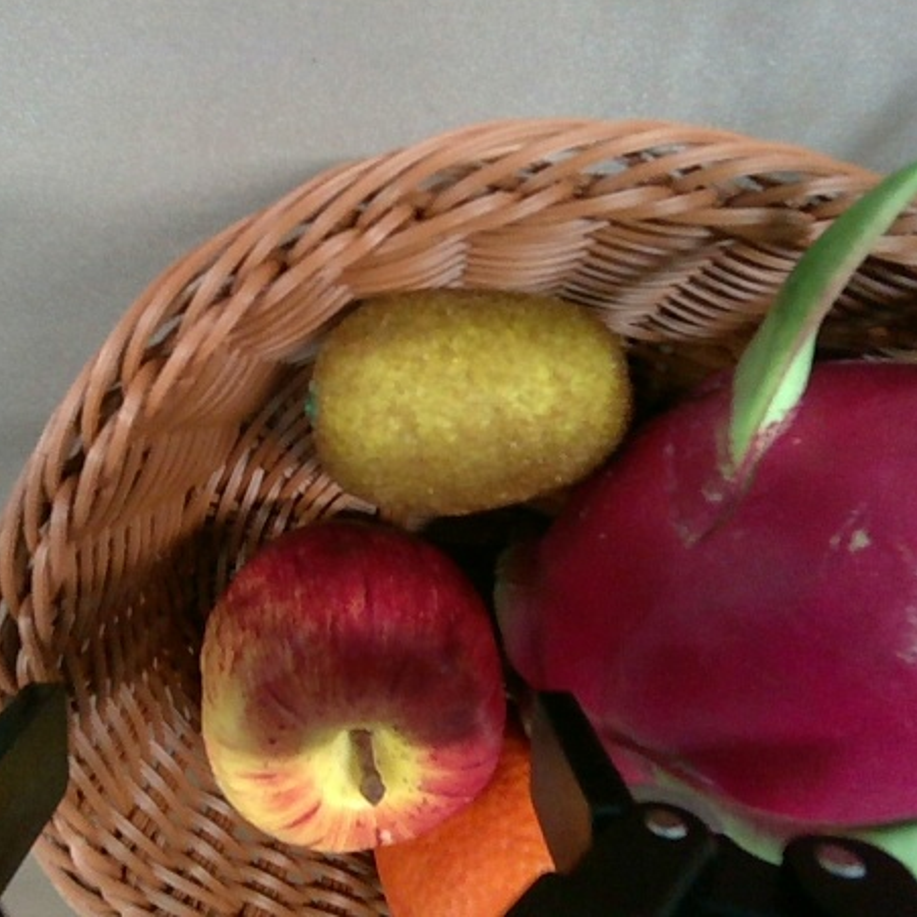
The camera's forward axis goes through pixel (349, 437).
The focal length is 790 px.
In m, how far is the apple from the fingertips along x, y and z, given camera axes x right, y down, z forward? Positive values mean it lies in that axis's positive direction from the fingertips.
(0.010, -0.018, -0.010)
